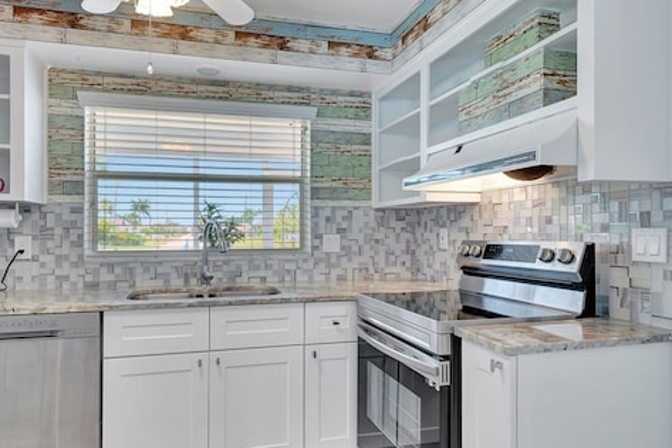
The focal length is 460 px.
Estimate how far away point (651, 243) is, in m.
1.579
